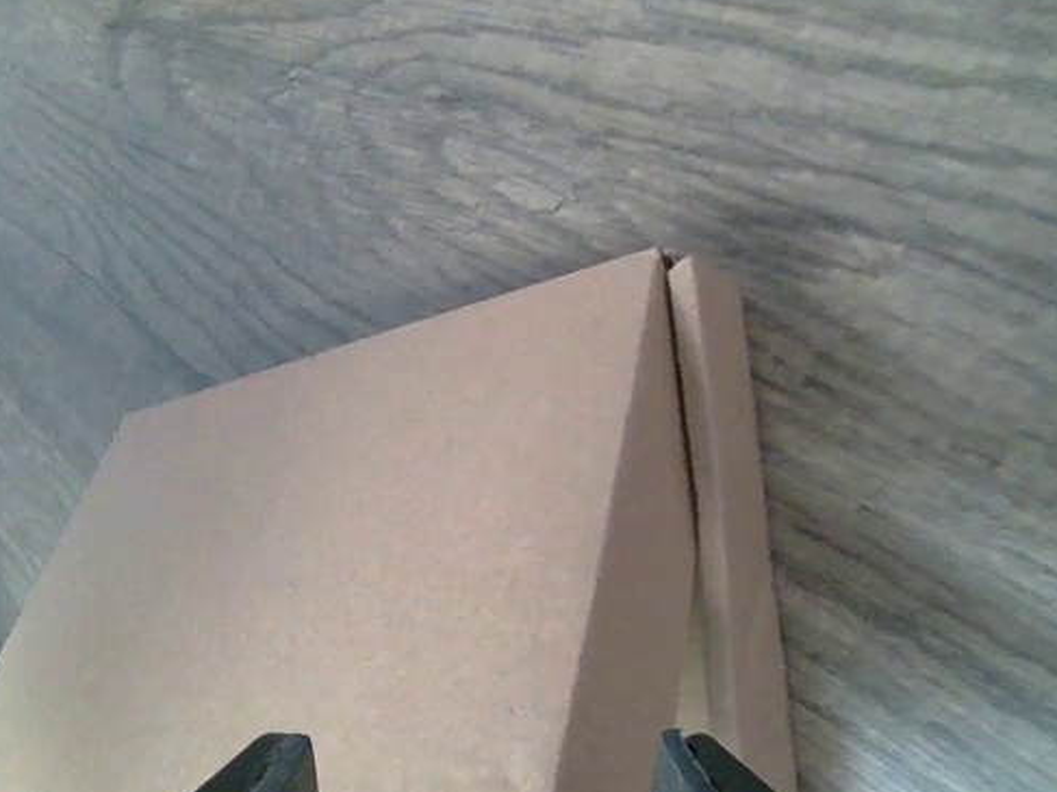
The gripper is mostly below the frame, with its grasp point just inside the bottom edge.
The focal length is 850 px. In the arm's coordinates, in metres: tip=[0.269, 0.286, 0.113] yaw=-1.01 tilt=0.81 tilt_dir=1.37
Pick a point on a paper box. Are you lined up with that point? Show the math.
Paper box: at (404, 547)
Spot straight below the gripper: (739, 693)
Offset right in the picture ~ -0.053 m
Offset up in the picture ~ 0.027 m
Picture right, in the arm's axes = (cos(yaw), sin(yaw)) = (cos(-1.01), sin(-1.01)) = (0.532, -0.847)
Picture up, in the arm's axes = (-sin(yaw), cos(yaw)) = (0.847, 0.532)
Move = offset right * picture right + offset up * picture up = -0.053 * (0.532, -0.847) + 0.027 * (0.847, 0.532) = (-0.005, 0.059) m
New position = tip + move = (0.269, 0.286) + (-0.005, 0.059) = (0.264, 0.345) m
Length of the move = sqrt((-0.005)**2 + 0.059**2) = 0.059 m
Lined up (within 0.02 m)? 0.059 >= 0.02, so no
